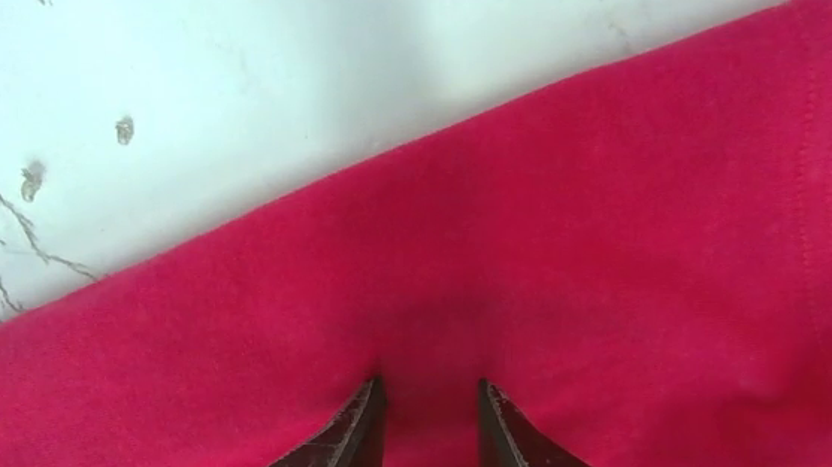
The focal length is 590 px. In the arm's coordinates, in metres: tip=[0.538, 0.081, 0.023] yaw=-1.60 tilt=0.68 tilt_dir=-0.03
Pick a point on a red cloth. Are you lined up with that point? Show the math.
Red cloth: pixel (663, 245)
Where the gripper would land if it went straight down: (428, 395)
Gap right in the image ≈ 0.056 m
Gap up in the image ≈ 0.039 m
Image right, in the arm's axes = (cos(yaw), sin(yaw)) = (cos(-1.60), sin(-1.60)) = (-0.029, -1.000)
Image up, in the arm's axes = (-sin(yaw), cos(yaw)) = (1.000, -0.029)
Move = gap right × image right + gap up × image up = 0.056 × (-0.029, -1.000) + 0.039 × (1.000, -0.029) = (0.037, -0.057) m
New position = tip + move = (0.538, 0.081) + (0.037, -0.057) = (0.575, 0.024) m
Length of the move = √(0.037² + (-0.057)²) = 0.068 m
Lined up (within 0.02 m)? 0.068 ≥ 0.02, so no
